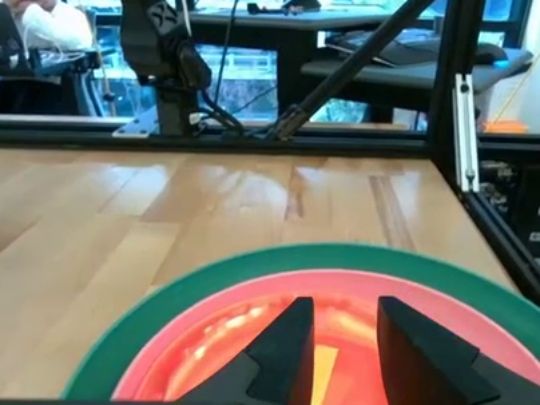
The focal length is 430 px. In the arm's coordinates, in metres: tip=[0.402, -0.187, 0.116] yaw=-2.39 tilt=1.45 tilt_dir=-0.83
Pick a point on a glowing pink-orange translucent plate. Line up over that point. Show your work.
Glowing pink-orange translucent plate: pixel (326, 354)
Going straight down, the gripper lands: below the image
Error right in the image ≈ 0.008 m
Error up in the image ≈ 0.092 m
Image right, in the arm's axes = (cos(yaw), sin(yaw)) = (cos(-2.39), sin(-2.39)) = (-0.731, -0.683)
Image up, in the arm's axes = (-sin(yaw), cos(yaw)) = (0.683, -0.731)
Move = error right × image right + error up × image up = 0.008 × (-0.731, -0.683) + 0.092 × (0.683, -0.731) = (0.057, -0.073) m
Goal = tip + move = (0.402, -0.187) + (0.057, -0.073) = (0.459, -0.260) m
Distance to move = √(0.057² + (-0.073)²) = 0.093 m
Lined up already (within 0.02 m)? 0.093 ≥ 0.02, so no
